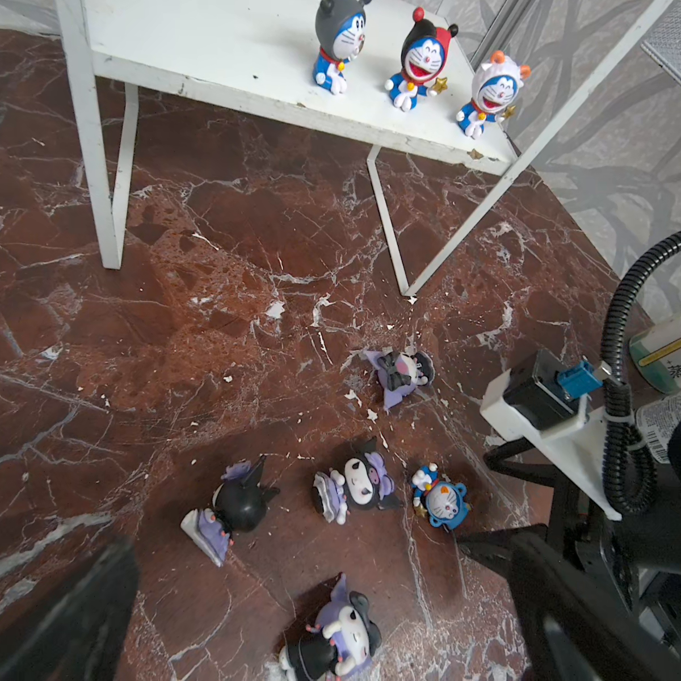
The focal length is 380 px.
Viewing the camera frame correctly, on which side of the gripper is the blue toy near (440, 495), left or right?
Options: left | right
right
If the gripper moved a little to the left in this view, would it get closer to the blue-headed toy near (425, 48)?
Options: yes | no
no
